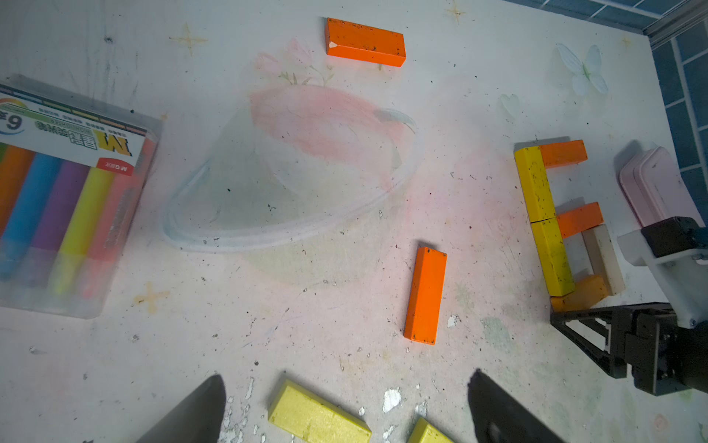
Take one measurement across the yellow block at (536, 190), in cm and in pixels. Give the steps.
True span ≈ 8.8 cm
Edges: (526, 147), (543, 219)
Span in pixels = √((543 - 526)² + (219 - 147)²) = 74 px
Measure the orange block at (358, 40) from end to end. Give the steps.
True span ≈ 8.9 cm
Edges: (325, 35), (405, 49)
Span in pixels = √((405 - 325)² + (49 - 35)²) = 81 px
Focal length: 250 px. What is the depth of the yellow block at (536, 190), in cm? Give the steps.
Depth = focal length · true span / span in pixels = 250 · 8.8 / 74 = 29.7 cm
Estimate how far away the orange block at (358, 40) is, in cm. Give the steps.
Depth = focal length · true span / span in pixels = 250 · 8.9 / 81 = 27.5 cm
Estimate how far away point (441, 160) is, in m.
0.293
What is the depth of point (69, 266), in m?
0.176
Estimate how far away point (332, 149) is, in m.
0.256
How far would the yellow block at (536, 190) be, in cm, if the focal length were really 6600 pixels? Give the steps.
Depth = focal length · true span / span in pixels = 6600 · 8.8 / 74 = 784.9 cm
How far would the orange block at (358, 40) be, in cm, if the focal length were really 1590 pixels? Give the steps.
Depth = focal length · true span / span in pixels = 1590 · 8.9 / 81 = 174.7 cm
